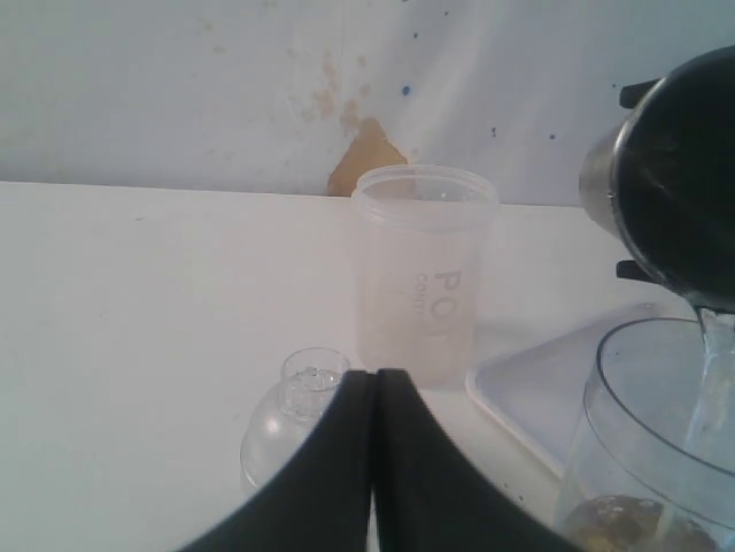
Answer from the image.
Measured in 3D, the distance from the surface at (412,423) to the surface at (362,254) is 29 cm.
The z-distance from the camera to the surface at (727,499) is 18 cm.
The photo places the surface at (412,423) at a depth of 9 cm.
